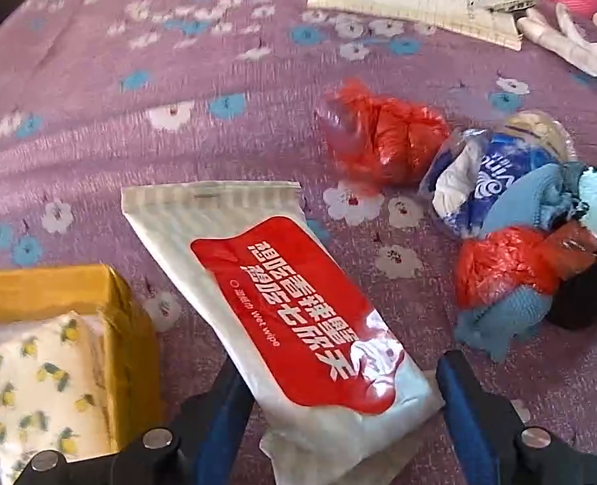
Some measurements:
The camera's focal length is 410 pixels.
Q: What is the depth value of the yellow box at 20,292?
A: 2.6 inches B: 0.7 inches C: 1.3 inches D: 5.1 inches
A: D
Q: Depth reading at the wet-wipe pack at 296,311?
A: 2.0 inches B: 4.1 inches
A: B
Q: how far away is the wet-wipe pack at 296,311 from the table at 191,121
A: 6.0 inches B: 20.7 inches C: 11.2 inches
A: A
Q: Estimate the camera's range to pixel 352,164.
A: 21.1 inches B: 7.3 inches C: 35.7 inches D: 12.4 inches
A: B
Q: Distance from camera to the table at 191,121: does it exceed 20 inches?
A: No B: Yes
A: A
